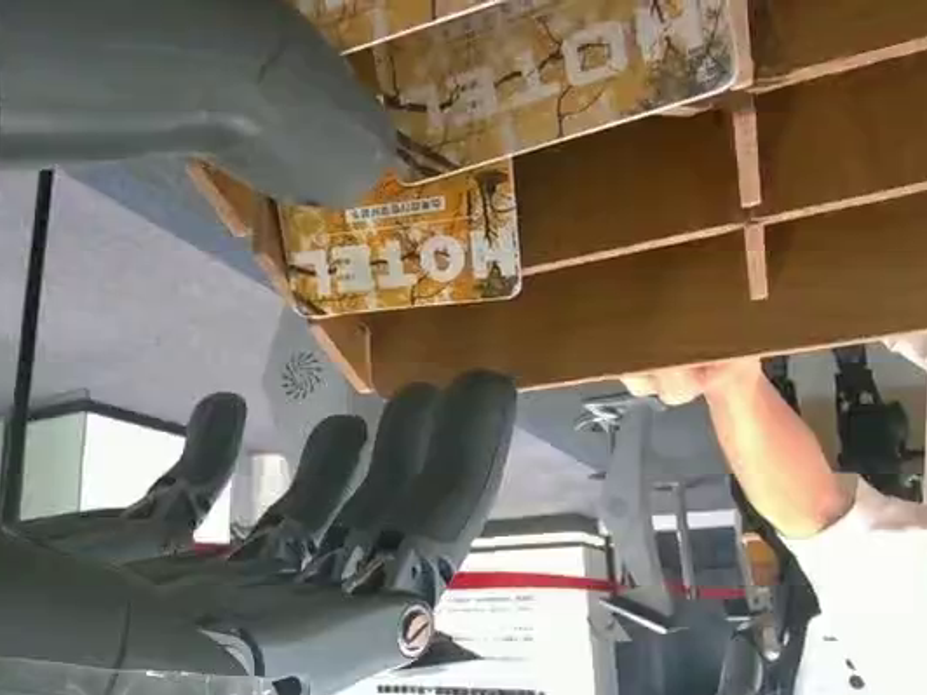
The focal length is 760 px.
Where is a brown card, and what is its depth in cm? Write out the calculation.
Position in the image: (413, 251)
Opposite edges: (286, 254), (517, 228)
Apparent span = √((517 - 286)² + (254 - 228)²) = 232 px
Physical span ≈ 5.2 cm
Distance = focal length · physical span / apparent span = 760 · 5.2 / 232 = 17.0 cm
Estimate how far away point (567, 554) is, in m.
5.359
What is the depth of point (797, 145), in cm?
14.0
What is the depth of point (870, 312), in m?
0.153
